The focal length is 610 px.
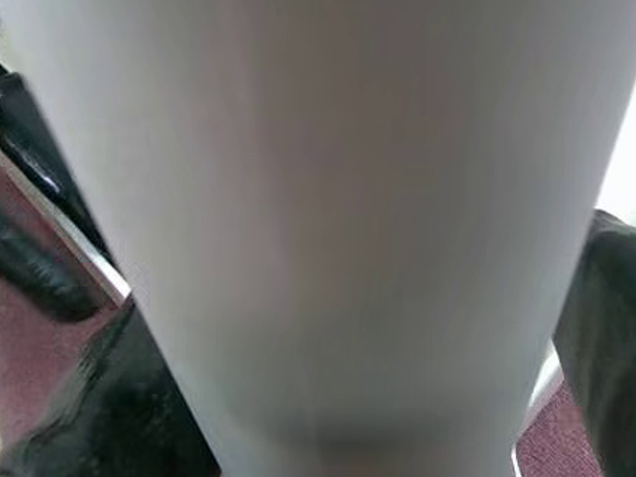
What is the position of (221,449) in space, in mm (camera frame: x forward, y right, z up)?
(73, -11, -24)

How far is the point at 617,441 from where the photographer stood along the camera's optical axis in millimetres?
70

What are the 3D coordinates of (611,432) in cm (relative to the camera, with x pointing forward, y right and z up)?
(7.1, 3.4, -2.2)

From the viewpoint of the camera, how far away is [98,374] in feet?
0.216

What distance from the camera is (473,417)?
0.224 feet

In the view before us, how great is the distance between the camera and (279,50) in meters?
0.045

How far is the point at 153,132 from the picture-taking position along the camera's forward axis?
2.10 inches

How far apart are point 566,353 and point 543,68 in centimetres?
4.6

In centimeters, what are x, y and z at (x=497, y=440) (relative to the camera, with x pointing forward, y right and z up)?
(7.7, 2.2, -2.5)

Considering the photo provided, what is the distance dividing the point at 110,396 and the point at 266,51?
39mm

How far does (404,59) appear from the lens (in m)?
0.045

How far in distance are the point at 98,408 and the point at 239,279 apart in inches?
0.74

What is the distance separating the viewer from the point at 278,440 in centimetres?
6.7

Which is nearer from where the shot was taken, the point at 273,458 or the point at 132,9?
the point at 132,9

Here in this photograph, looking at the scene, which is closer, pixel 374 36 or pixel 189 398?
pixel 374 36

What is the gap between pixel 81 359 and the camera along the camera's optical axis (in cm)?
6.9

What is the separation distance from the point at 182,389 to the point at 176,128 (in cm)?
3.0

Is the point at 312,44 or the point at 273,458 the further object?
the point at 273,458

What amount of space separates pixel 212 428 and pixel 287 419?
0.011m

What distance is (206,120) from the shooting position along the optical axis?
51mm
